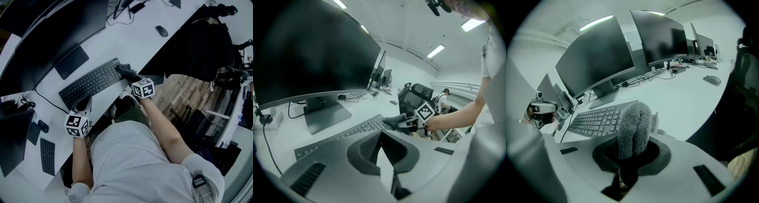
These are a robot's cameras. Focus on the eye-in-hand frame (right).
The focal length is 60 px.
How far is the cloth located at (633, 124) from the spot at pixel (668, 76)?
(A) 44 centimetres
(B) 65 centimetres
A
What's the spatial distance between the spot at pixel (675, 89) and the spot at pixel (580, 100)?
(A) 79 centimetres
(B) 126 centimetres
(C) 49 centimetres
A
Let me know the depth of the spot at pixel (672, 76).
(A) 20 centimetres
(B) 35 centimetres
B
Camera-wise, the cloth located at (633, 124) or the spot at pixel (600, 58), which is closer?
(A) the spot at pixel (600, 58)
(B) the cloth located at (633, 124)
B
